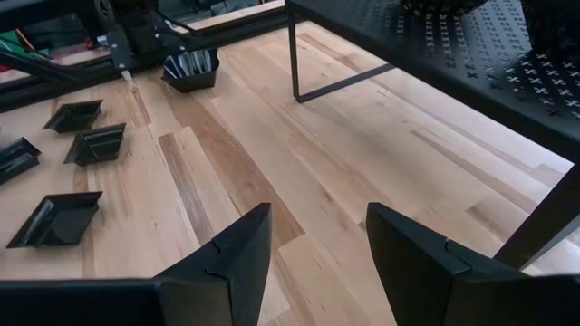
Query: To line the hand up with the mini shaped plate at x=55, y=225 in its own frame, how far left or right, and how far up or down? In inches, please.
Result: Move 9.9 in to the left and 4.0 in down.
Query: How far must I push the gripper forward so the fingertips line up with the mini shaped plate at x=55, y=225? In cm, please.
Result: About 15.3 cm along the axis.
